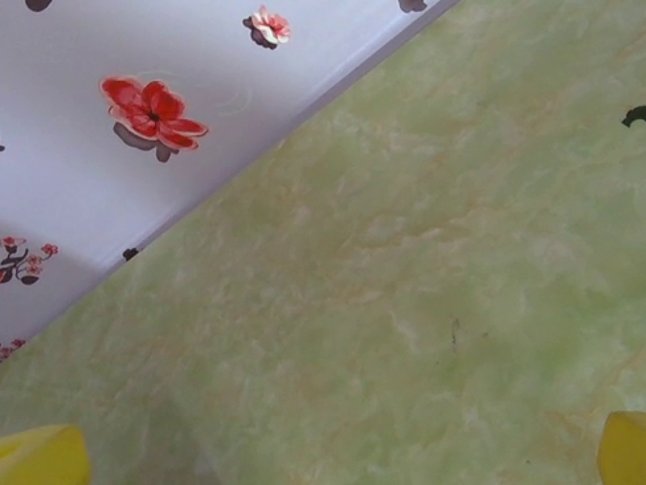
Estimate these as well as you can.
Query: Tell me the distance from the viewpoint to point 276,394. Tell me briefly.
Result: Looks like 44.1 cm.
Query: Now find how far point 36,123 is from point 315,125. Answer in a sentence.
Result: I get 29.1 cm.
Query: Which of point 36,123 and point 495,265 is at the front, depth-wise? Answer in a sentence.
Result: Point 495,265 is closer.
